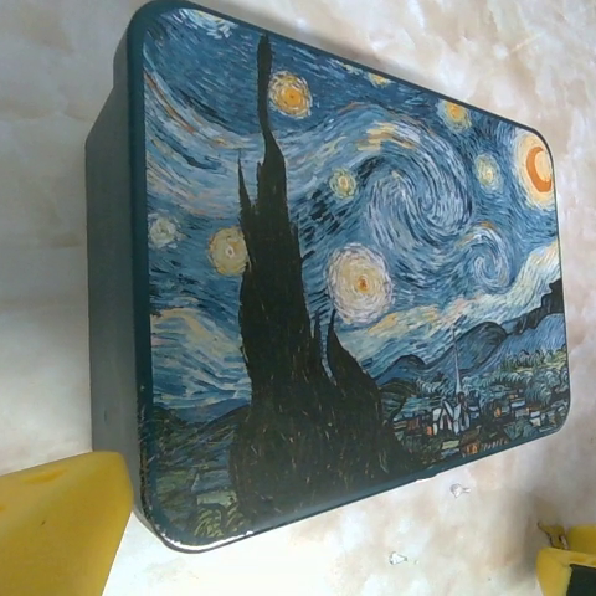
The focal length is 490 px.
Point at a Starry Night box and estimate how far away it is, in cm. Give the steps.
Position in the image: (325, 282)
Endpoints: (317, 51), (334, 506)
Span in the image = √((334 - 317)² + (506 - 51)²) = 455 px
Real span ≈ 12.6 cm
Depth = focal length · real span / span in the image = 490 · 12.6 / 455 = 13.6 cm
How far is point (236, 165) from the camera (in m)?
0.12
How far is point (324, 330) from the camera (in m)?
0.13
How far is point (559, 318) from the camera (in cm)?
20.9
